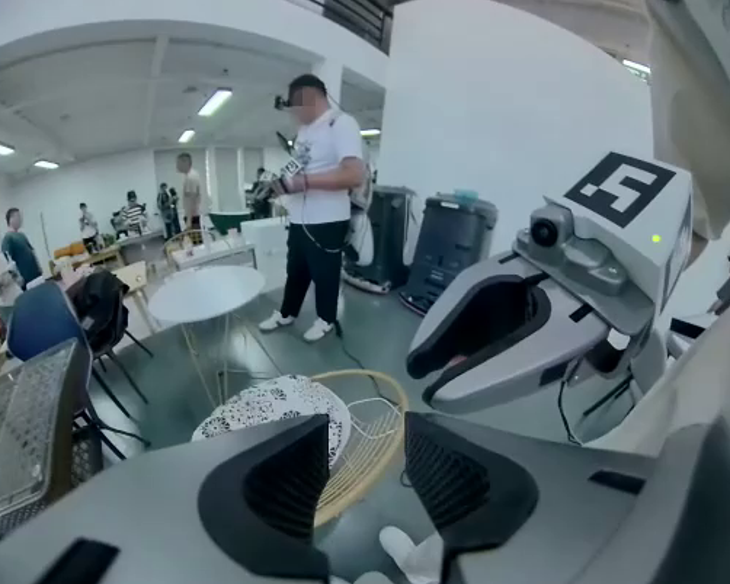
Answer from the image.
Measured in 3D, the distance from the round white table @ (205,294) to point (306,208) is 68.4cm.
Measured in 3D, the distance from point (306,400) to point (301,327) is 106.7cm.
Measured in 3D, the distance from point (519,366) to point (429,359) is 5.4cm.
Measured in 3D, the distance from point (547,291) to point (322,406) is 66.7cm.
Measured from the camera, point (301,327) is 165.1cm away.
